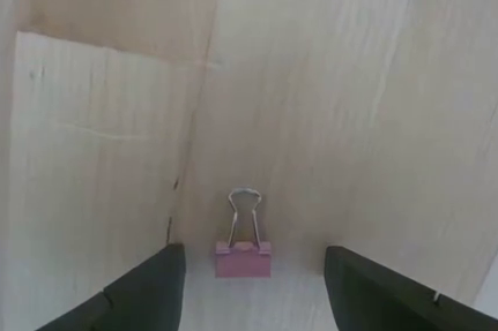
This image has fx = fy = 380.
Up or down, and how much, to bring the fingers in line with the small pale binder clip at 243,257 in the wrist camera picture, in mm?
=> Up: 5 mm
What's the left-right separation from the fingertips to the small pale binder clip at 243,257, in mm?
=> Left: 2 mm
